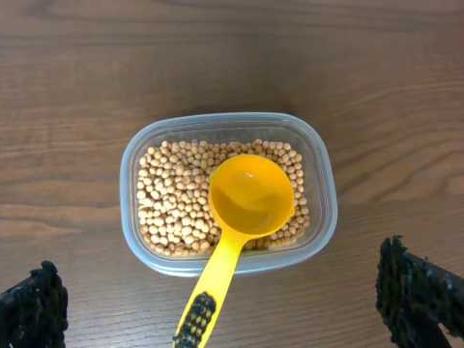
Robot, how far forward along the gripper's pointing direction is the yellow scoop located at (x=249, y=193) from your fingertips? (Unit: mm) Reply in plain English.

Along where the gripper points, the separation between its tips and the yellow scoop located at (x=249, y=193) is 147 millimetres.

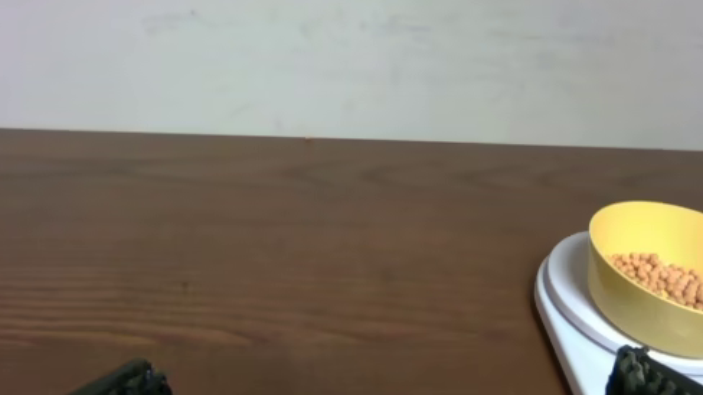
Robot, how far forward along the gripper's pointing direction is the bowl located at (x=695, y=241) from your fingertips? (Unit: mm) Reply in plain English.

Along where the gripper points, the separation between its tips and the bowl located at (x=695, y=241) is 224 millimetres.

